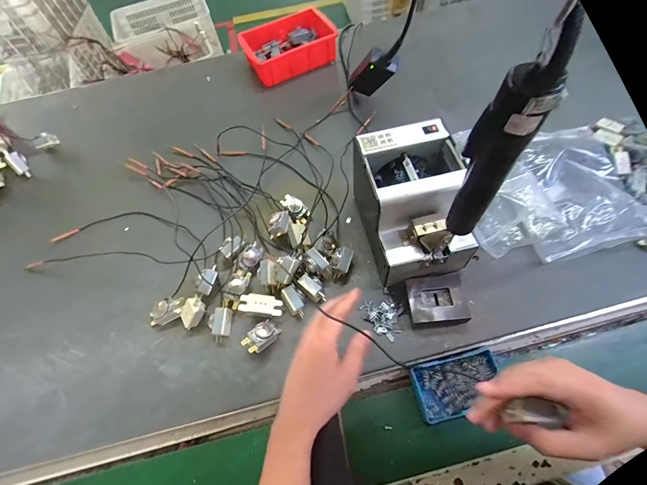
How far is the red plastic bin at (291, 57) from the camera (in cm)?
74.9
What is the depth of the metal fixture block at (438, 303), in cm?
47.4
